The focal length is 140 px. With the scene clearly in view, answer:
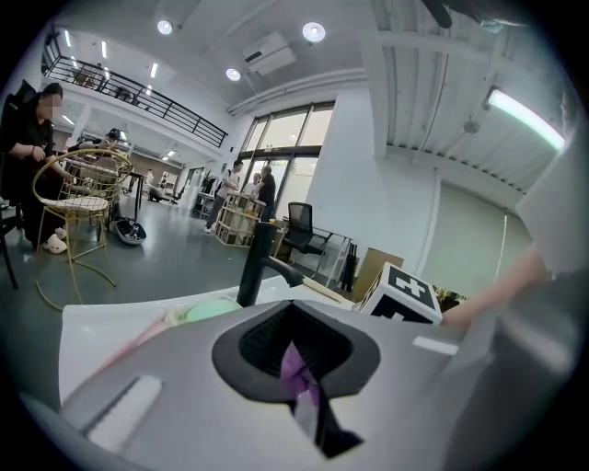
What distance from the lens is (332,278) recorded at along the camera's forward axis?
85.77 inches

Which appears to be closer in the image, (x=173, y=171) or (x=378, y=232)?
(x=378, y=232)

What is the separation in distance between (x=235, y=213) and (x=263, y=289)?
78.40 inches

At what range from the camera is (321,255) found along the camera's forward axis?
189.6 centimetres

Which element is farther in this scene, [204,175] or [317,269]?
[204,175]

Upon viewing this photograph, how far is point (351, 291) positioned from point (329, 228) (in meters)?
1.157

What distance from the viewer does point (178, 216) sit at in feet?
9.726

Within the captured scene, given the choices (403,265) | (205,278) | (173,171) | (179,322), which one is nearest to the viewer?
(179,322)

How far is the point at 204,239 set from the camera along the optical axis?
2075 mm

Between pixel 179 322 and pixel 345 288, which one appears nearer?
pixel 179 322

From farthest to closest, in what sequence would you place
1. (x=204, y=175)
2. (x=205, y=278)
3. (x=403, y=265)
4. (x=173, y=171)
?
(x=173, y=171) > (x=204, y=175) > (x=403, y=265) > (x=205, y=278)

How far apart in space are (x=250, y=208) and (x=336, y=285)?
186.2cm

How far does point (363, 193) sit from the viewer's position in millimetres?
2233

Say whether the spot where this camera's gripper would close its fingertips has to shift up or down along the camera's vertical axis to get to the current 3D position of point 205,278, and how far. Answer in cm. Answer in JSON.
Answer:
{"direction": "down", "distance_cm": 35.6}

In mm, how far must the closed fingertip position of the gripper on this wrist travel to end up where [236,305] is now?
167

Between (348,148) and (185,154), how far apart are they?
6103 millimetres

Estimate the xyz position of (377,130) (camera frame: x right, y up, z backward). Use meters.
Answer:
(1.280, 1.468, -1.531)

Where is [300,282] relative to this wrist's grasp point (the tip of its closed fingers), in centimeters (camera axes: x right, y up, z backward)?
(0.9, -2.2, -8.8)

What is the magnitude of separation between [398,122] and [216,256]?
3.195 meters

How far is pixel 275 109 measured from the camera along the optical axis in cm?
397.4

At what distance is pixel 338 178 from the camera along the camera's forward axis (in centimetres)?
249.1

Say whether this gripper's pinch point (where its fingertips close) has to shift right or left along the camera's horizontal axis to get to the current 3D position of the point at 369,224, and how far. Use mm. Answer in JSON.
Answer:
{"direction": "right", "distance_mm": 1351}

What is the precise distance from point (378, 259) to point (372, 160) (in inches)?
70.45

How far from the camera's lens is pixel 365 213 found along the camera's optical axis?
2.193m

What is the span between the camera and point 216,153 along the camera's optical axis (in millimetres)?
4665

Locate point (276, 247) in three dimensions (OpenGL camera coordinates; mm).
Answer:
(-207, -269, -2290)

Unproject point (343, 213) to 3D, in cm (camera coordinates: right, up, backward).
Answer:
(98.6, 32.3, -238.7)
